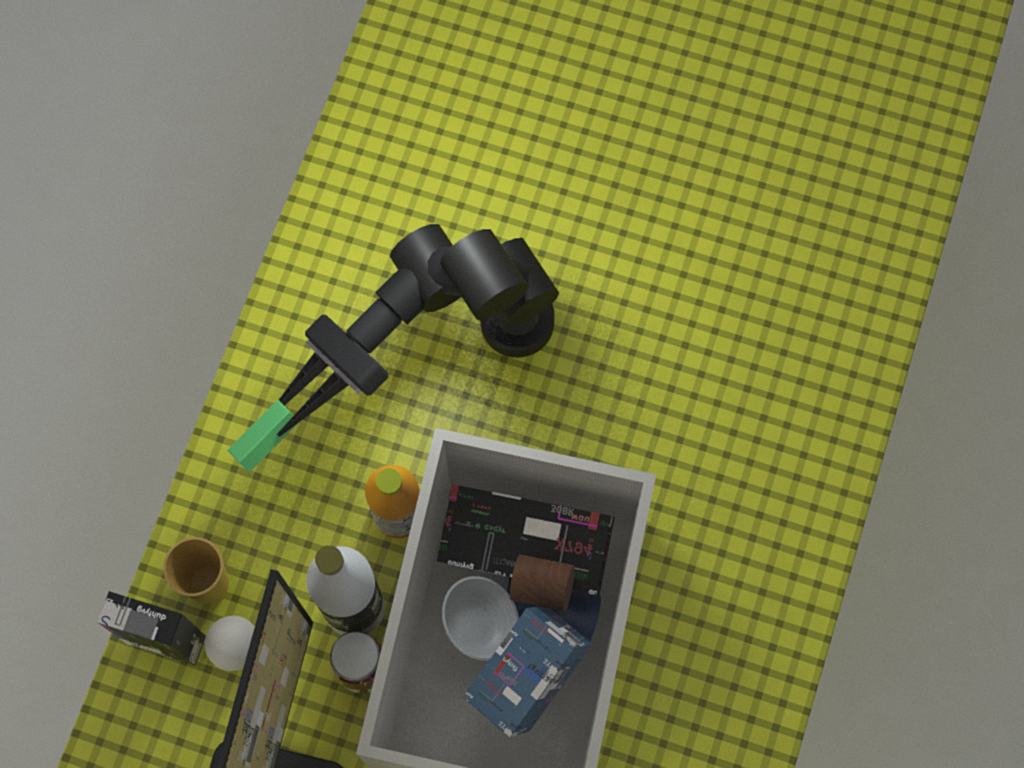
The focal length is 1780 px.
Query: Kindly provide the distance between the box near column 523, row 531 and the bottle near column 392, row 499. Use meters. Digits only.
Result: 0.16
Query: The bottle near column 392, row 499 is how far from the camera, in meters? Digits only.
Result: 2.11
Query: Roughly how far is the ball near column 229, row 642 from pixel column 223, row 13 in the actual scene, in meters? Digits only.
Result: 1.55
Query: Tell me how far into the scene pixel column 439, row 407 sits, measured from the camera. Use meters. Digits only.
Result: 2.30
